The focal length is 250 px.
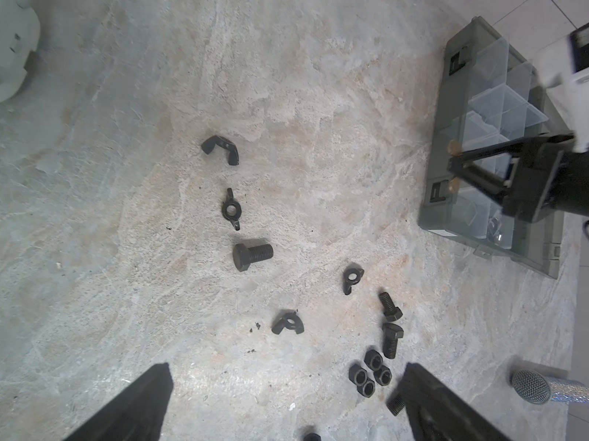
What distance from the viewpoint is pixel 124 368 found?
0.212 metres

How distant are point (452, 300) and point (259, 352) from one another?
324 millimetres

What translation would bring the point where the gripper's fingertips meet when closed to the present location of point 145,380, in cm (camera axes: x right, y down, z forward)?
(-4.5, -0.7, -1.5)

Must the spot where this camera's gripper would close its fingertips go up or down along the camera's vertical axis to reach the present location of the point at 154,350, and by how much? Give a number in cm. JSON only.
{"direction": "down", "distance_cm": 5.9}

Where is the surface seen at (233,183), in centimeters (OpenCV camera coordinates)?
(-6.6, -3.6, 26.5)

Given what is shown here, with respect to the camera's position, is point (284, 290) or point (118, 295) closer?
point (118, 295)

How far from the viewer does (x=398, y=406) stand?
1.069 ft

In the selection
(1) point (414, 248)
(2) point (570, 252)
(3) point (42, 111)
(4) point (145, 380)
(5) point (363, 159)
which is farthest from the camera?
(2) point (570, 252)

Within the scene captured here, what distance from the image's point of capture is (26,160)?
19.6 centimetres

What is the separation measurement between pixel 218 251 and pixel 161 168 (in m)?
0.094

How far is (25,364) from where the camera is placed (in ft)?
0.606

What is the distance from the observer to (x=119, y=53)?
229mm

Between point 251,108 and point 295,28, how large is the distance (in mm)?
114

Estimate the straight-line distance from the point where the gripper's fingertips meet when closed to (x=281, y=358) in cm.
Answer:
20.7

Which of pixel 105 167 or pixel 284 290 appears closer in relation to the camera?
pixel 105 167

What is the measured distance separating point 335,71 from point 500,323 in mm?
496

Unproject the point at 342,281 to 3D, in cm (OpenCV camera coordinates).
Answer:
(6.1, 7.5, 31.6)

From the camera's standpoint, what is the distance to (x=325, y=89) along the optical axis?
0.322 meters

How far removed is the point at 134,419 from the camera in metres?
0.065

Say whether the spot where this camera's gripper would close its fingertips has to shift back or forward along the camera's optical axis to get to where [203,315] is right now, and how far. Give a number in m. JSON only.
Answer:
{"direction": "forward", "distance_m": 0.153}

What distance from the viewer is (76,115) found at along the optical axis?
212 millimetres

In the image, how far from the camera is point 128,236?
0.221m

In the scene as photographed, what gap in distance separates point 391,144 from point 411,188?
0.068 metres

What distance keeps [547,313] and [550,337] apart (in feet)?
0.163

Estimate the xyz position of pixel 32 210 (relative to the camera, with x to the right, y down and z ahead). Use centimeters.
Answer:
(-21.4, -0.8, 19.4)

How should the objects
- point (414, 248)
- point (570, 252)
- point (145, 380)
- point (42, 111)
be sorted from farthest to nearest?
1. point (570, 252)
2. point (414, 248)
3. point (42, 111)
4. point (145, 380)

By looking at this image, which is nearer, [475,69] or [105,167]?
[105,167]
